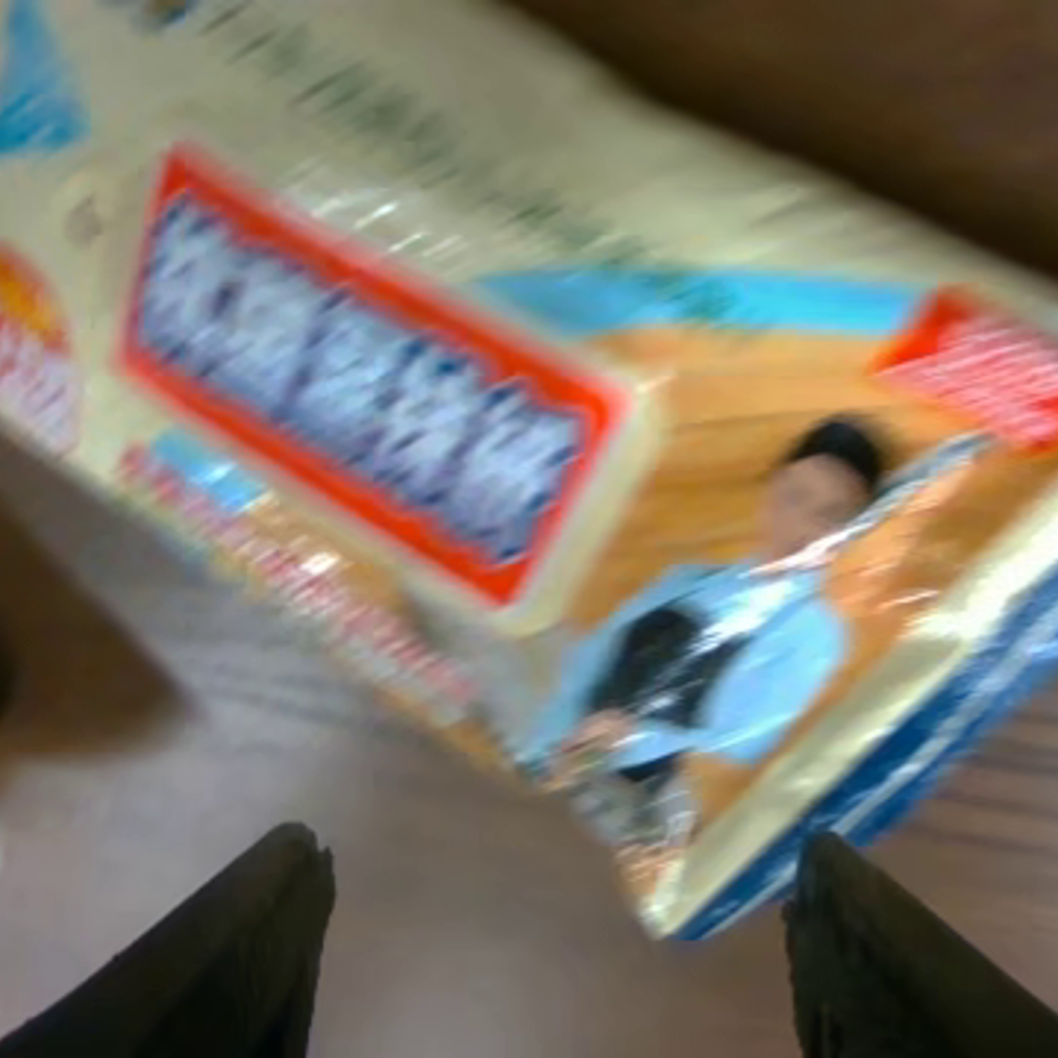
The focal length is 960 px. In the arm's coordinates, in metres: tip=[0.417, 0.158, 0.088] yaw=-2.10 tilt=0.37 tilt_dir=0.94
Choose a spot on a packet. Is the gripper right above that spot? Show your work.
Packet: pixel (695, 471)
Where the gripper would land: (703, 603)
Gap right in the image ≈ -0.002 m
Gap up in the image ≈ 0.022 m
Image right, in the arm's axes = (cos(yaw), sin(yaw)) = (cos(-2.10), sin(-2.10)) = (-0.505, -0.863)
Image up, in the arm's axes = (-sin(yaw), cos(yaw)) = (0.863, -0.505)
Move = gap right × image right + gap up × image up = -0.002 × (-0.505, -0.863) + 0.022 × (0.863, -0.505) = (0.020, -0.009) m
Goal = tip + move = (0.417, 0.158) + (0.020, -0.009) = (0.437, 0.149) m
Distance to move = √(0.020² + (-0.009)²) = 0.022 m
Lined up (within 0.02 m)? 0.022 ≥ 0.02, so no
